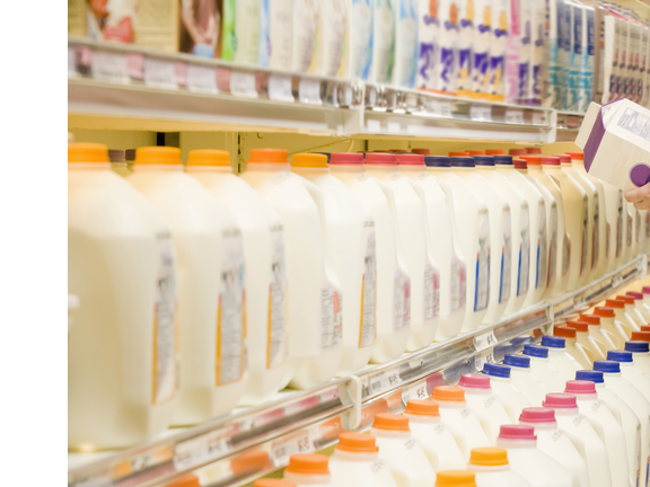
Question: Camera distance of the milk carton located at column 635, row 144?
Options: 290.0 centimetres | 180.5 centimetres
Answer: 180.5 centimetres

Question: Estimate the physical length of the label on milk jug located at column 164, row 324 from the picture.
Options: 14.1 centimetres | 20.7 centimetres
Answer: 14.1 centimetres

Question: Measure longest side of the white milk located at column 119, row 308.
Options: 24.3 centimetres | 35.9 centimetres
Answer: 24.3 centimetres

